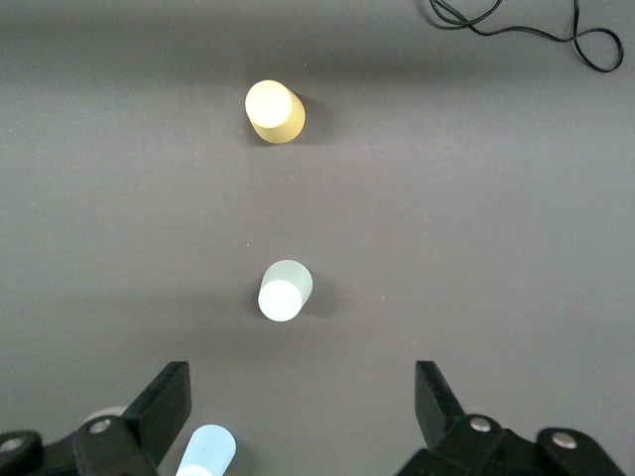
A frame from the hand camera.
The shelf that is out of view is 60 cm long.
I'm trying to tell which is farther from the camera, the yellow cup near (273, 111) or the surface at (324, 213). Answer: The surface at (324, 213).
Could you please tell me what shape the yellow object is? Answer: The yellow object is roughly cylindrical.
In this picture, how far from the camera is the surface at (378, 151)? Measure in inches. Round it. Answer: Roughly 22 inches.
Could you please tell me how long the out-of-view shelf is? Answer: The shelf is 60 cm long.
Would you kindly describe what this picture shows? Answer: Several pale, rounded objects sit on a plain grey surface, with a dark cable at the top right and black gripper parts at the bottom.
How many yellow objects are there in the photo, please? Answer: There is one yellow object.
